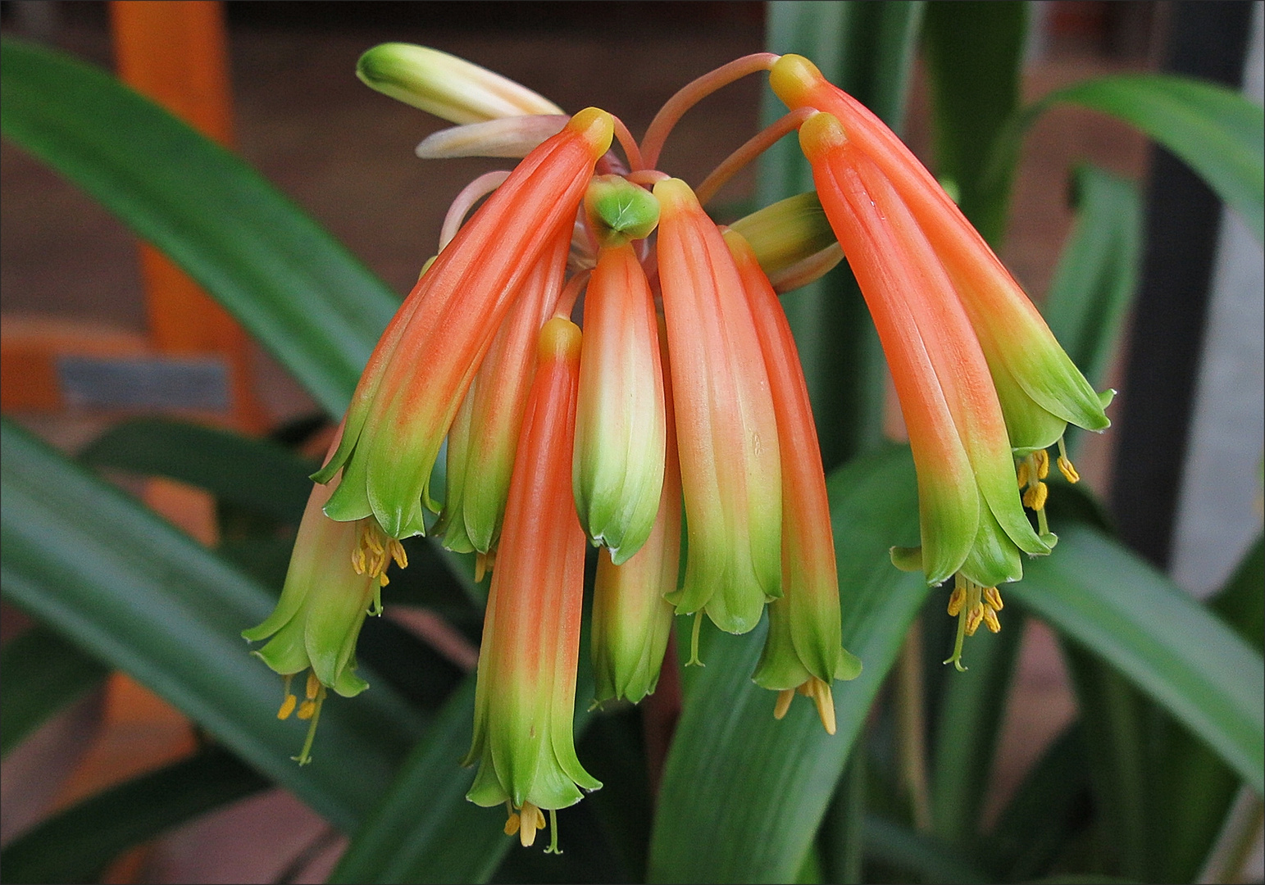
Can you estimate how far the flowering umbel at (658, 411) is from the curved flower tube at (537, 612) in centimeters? ~2 centimetres
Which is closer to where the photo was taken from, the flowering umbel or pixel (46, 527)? the flowering umbel
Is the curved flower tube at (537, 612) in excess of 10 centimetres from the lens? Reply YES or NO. YES
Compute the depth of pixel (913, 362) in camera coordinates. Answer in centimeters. ~13 centimetres
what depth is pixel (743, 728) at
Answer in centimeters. ~18 centimetres
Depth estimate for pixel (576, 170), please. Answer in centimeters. ~14 centimetres
